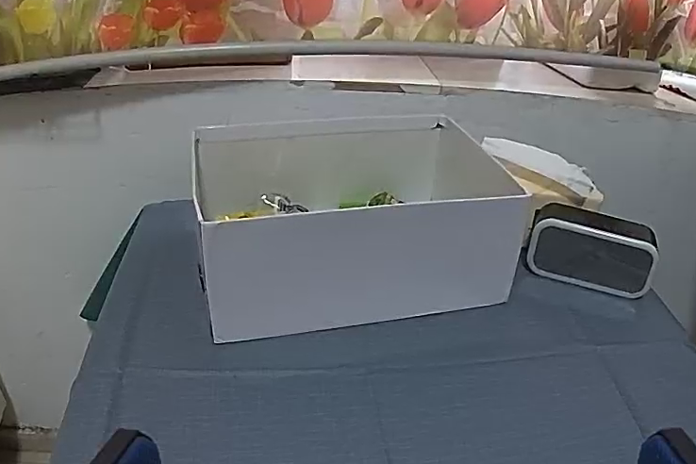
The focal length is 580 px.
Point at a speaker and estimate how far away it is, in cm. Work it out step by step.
Position in the image: (594, 255)
Edges: (582, 287), (602, 213)
Size in the image = sqrt((602 - 582)^2 + (287 - 213)^2) = 77 px
Real size ≈ 8.2 cm
Depth = focal length * real size / size in the image = 580 * 8.2 / 77 = 61.8 cm
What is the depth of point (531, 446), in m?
0.419
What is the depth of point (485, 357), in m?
0.502
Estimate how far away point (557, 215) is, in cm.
59.4
